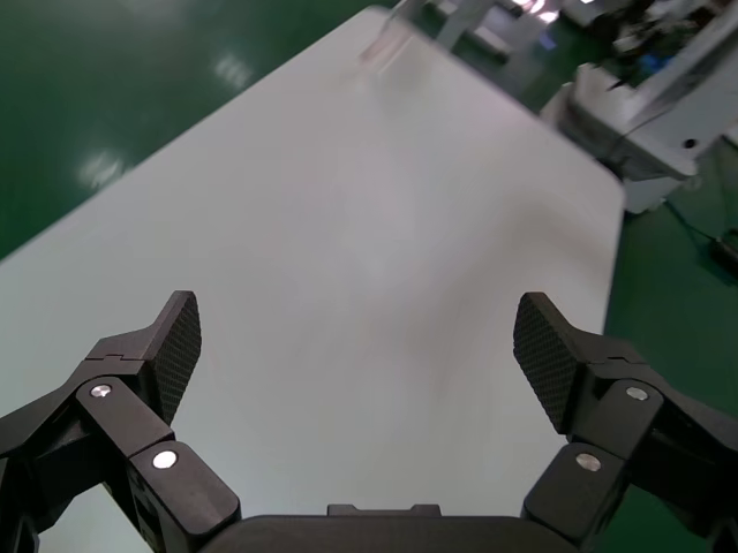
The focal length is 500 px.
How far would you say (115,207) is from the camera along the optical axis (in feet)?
1.398

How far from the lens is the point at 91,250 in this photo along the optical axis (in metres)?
0.399

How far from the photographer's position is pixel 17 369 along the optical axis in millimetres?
328

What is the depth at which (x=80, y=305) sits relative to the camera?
1.214 ft
